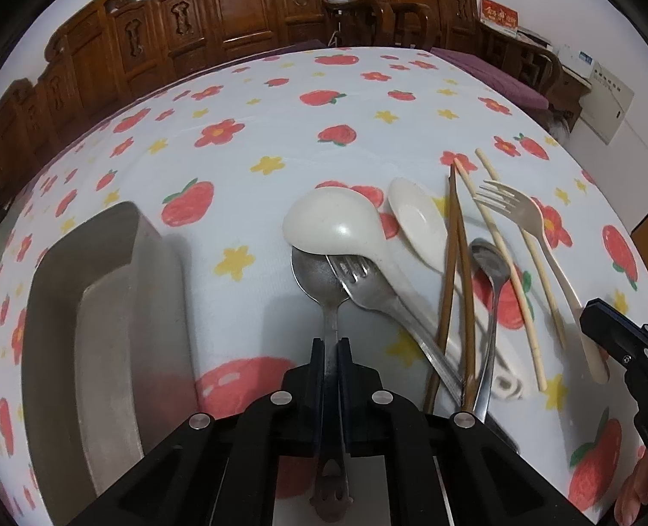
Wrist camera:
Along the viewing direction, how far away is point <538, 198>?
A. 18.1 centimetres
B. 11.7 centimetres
A.

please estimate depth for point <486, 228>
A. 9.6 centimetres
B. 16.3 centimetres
B.

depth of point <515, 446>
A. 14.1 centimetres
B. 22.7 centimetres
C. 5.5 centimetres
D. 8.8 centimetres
D.

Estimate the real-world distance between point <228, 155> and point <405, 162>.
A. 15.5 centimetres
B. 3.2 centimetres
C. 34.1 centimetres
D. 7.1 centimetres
A.

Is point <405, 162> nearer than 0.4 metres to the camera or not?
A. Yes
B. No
A.

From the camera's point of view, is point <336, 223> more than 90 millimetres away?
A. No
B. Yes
B.

